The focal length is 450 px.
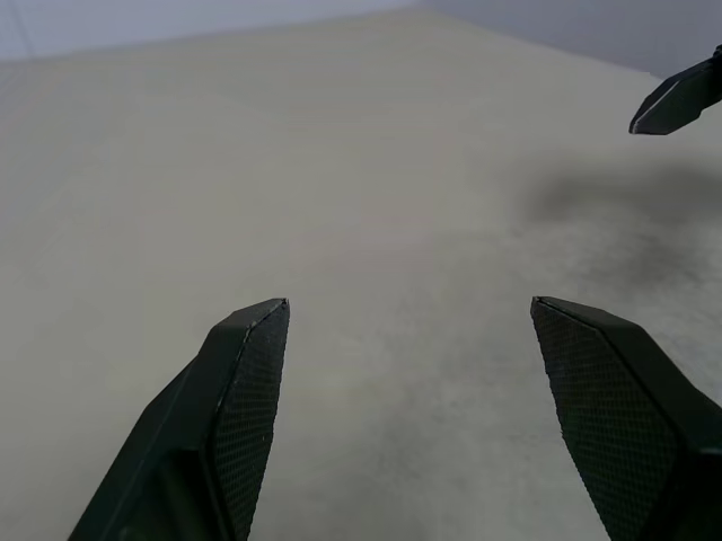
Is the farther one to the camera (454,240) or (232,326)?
(454,240)

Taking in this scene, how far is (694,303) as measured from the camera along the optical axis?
9.10 inches

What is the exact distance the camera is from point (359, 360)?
0.621 ft

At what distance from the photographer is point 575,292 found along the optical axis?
232mm

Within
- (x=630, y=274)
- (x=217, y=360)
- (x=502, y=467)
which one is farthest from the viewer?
(x=630, y=274)

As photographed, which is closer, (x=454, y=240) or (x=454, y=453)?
(x=454, y=453)

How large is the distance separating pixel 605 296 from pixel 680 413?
0.624 ft

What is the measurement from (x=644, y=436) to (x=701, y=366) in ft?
0.595

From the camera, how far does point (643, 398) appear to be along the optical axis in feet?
0.210

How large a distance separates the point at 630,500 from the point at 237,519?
6.0 cm

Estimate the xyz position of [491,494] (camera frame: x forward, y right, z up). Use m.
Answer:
(0.151, 0.045, -0.076)

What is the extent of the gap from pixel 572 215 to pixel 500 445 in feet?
0.573

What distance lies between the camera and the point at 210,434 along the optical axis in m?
0.060

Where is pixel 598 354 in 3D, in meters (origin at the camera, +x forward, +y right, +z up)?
(0.076, 0.041, -0.014)

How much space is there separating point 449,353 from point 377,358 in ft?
0.105

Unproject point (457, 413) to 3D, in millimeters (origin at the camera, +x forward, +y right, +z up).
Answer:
(174, 38, -55)

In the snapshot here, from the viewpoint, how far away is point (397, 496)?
149 millimetres

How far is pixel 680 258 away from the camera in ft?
0.842

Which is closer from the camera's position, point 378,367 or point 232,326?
point 232,326

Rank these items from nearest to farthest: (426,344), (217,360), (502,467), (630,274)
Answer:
(217,360) → (502,467) → (426,344) → (630,274)

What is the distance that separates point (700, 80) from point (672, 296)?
10.8cm

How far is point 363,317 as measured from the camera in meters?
0.208

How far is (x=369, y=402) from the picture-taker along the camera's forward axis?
0.572ft
